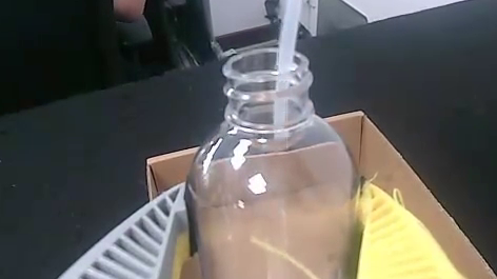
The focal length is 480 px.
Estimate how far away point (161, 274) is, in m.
0.094
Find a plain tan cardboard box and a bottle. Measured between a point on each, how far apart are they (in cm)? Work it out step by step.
Plain tan cardboard box: pixel (376, 157), depth ≈ 32.2 cm
Bottle: pixel (273, 181), depth ≈ 10.5 cm
Offset in the image plane ≈ 7.8 cm
Depth offset = 32.2 - 10.5 = 21.7 cm
Straight-line distance = √(offset in the image plane² + depth offset²) = √(7.8² + 21.7²) = 23.1 cm
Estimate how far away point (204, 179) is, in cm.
11.1
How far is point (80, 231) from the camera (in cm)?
34.2
